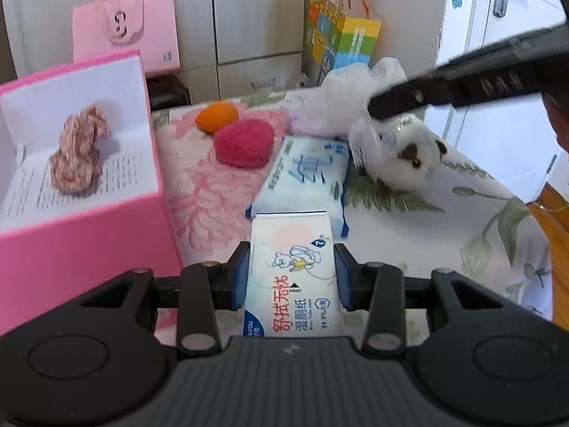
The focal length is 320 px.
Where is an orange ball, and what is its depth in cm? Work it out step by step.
Location: (218, 116)
Endpoints: (197, 128), (234, 105)
Span in pixels = √((234 − 197)² + (128 − 105)²) = 44 px
Actual span ≈ 5.2 cm
Depth = focal length × actual span ÷ span in pixels = 320 × 5.2 ÷ 44 = 37.8 cm
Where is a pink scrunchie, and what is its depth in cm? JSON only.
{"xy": [79, 156], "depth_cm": 25.7}
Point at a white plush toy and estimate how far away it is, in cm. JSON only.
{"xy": [405, 151], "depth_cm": 26.8}
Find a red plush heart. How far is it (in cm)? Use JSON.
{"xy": [244, 144], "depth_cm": 30.7}
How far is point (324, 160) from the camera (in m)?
0.303
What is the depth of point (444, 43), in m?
0.588
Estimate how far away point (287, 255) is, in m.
0.142
